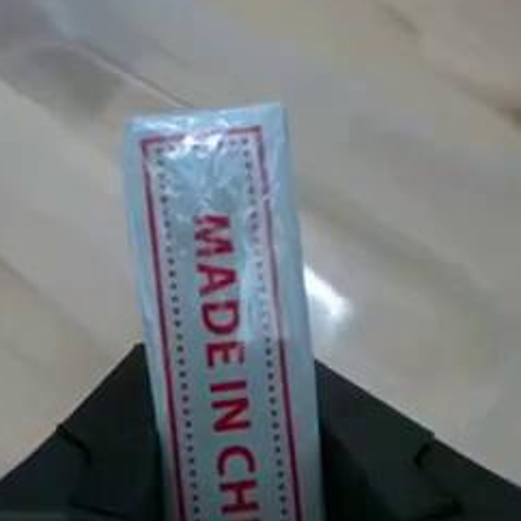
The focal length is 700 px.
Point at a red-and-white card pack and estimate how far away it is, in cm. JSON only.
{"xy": [224, 373], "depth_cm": 7.5}
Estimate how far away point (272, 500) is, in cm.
7.4
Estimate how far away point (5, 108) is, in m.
0.23
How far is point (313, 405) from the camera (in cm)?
7.7
